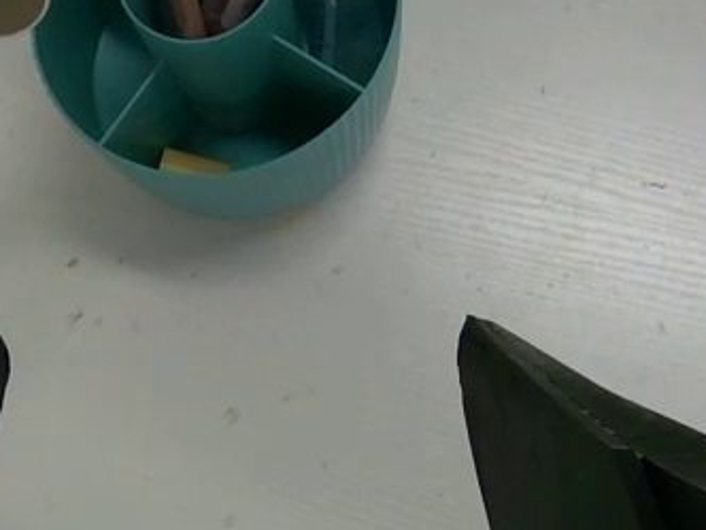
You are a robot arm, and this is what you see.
How far is the spot at pixel (156, 333) beyond the spot at pixel (658, 428) as seen from the camera? Round it. 29 cm
How far is the spot at pixel (232, 367) from me, looking through this camera? Round it. 39 cm
What's the z-distance of the spot at pixel (666, 167) from the camera? Round it. 40 cm
how far away is the spot at pixel (658, 428) from the spot at pixel (592, 7)
Round it. 35 cm
Would you say the spot at pixel (509, 335) or the spot at pixel (653, 126) is farther from the camera? the spot at pixel (653, 126)
